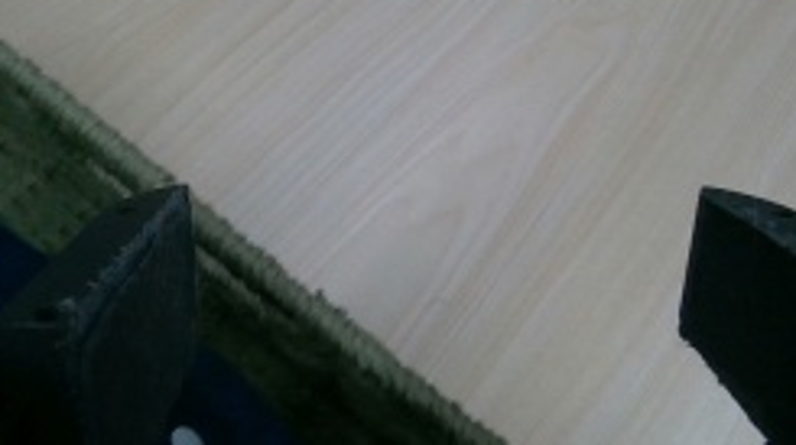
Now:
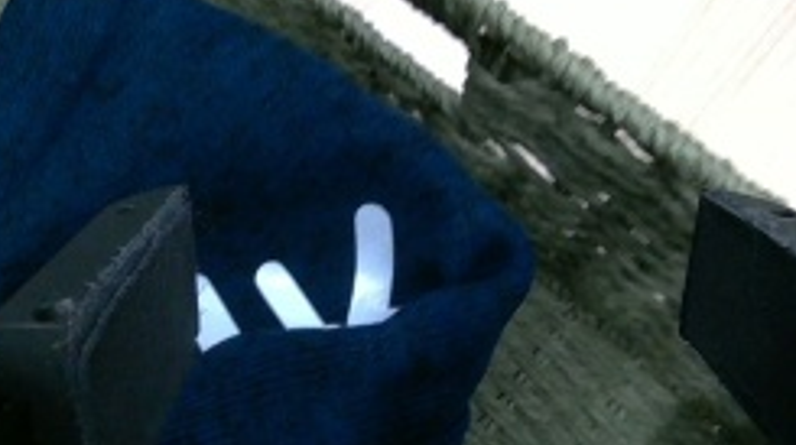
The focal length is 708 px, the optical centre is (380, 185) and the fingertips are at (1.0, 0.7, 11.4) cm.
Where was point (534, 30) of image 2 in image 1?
[292, 285]
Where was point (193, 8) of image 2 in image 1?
[10, 258]
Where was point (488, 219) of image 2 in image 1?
out of view
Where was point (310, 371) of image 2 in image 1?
out of view
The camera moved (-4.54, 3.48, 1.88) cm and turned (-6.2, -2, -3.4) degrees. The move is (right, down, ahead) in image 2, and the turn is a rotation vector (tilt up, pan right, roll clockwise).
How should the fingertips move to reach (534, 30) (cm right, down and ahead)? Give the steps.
Match in image 1: (292, 285)
Lens distortion: small
With the camera's turn undone = (292, 285) rotated by (6.2, 2, 3.4) degrees = (314, 203)
Disparity in x = 314 - 534 = -220 px
Pixels from centre = 314 - 380 = -66 px
Depth = (focal length · move right - pixels from centre · move ahead) / disparity = (708 · (-4.54) - (-66) · 1.88) / (-220) = (-3214.32 - (-124.08)) / (-220) = -3090.24 / (-220) = 14.0 cm
Right of the camera = (x - centre x) · depth / focal length = (534 - 380) · 14.0 / 708 = 3.0 cm
Down from the camera = (y - centre y) · depth / focal length = (30 - 185) · 14.0 / 708 = -3.1 cm
From the fingertips = (right, down, depth) - fingertips = (3.0, -3.1, 14.0) - (1.0, 0.7, 11.4) = (2.0, -3.8, 2.6) cm
Would closing now pinch that exact spot? no
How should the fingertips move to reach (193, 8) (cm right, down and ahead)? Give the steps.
Match in image 1: (10, 258)
Lens distortion: small
With the camera's turn undone = (10, 258) rotated by (6.2, 2, 3.4) degrees = (41, 160)
Disparity in x = 41 - 193 = -152 px
Pixels from centre = 41 - 380 = -339 px
Depth = (focal length · move right - pixels from centre · move ahead) / disparity = (708 · (-4.54) - (-339) · 1.88) / (-152) = (-3214.32 - (-637.32)) / (-152) = -2577 / (-152) = 17.0 cm
Right of the camera = (x - centre x) · depth / focal length = (193 - 380) · 17.0 / 708 = -4.5 cm
Down from the camera = (y - centre y) · depth / focal length = (8 - 185) · 17.0 / 708 = -4.2 cm
From the fingertips = (right, down, depth) - fingertips = (-4.5, -4.2, 17.0) - (1.0, 0.7, 11.4) = (-5.5, -4.9, 5.6) cm
Would closing now pinch that exact spot? no
